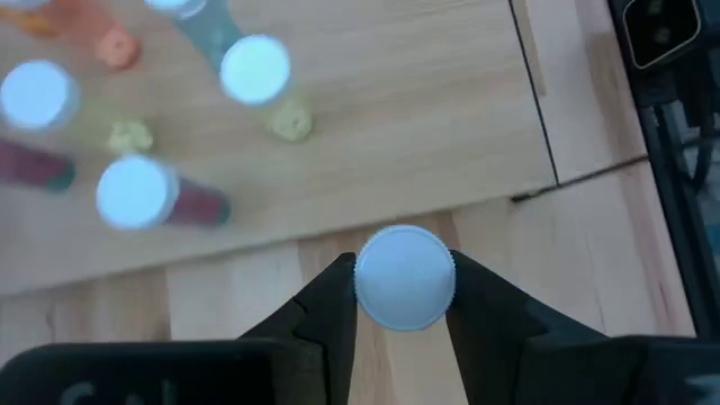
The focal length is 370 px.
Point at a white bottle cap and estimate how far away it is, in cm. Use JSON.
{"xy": [406, 263], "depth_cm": 9.1}
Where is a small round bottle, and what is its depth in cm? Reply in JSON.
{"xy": [255, 73], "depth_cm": 13.3}
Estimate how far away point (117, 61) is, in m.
0.195
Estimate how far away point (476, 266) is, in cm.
9.4
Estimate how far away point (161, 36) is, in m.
0.204
